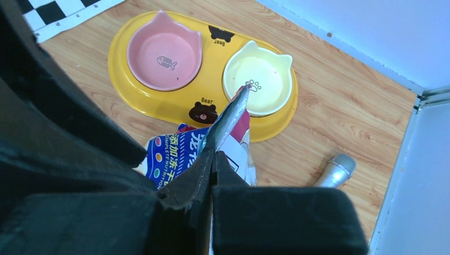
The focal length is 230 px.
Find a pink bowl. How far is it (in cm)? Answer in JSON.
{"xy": [164, 53], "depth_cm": 42.2}
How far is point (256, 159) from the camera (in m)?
0.452
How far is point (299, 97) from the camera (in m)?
0.482
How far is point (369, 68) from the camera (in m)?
0.520
